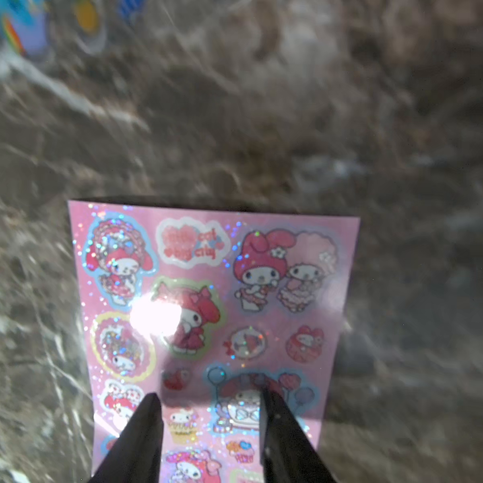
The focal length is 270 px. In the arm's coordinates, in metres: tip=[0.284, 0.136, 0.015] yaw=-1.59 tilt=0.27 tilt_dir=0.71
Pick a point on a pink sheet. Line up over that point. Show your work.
Pink sheet: at (213, 294)
Where the gripper would land: (212, 391)
Gap right in the picture ≈ 0.000 m
Gap up in the picture ≈ 0.037 m
Picture right, in the arm's axes = (cos(yaw), sin(yaw)) = (cos(-1.59), sin(-1.59)) = (-0.019, -1.000)
Picture up, in the arm's axes = (-sin(yaw), cos(yaw)) = (1.000, -0.019)
Move = gap right · picture right + gap up · picture up = 0.000 · (-0.019, -1.000) + 0.037 · (1.000, -0.019) = (0.037, -0.001) m
Goal = tip + move = (0.284, 0.136) + (0.037, -0.001) = (0.321, 0.135) m
Distance to move = √(0.037² + (-0.001)²) = 0.037 m
Already lined up (within 0.02 m)? 0.037 ≥ 0.02, so no
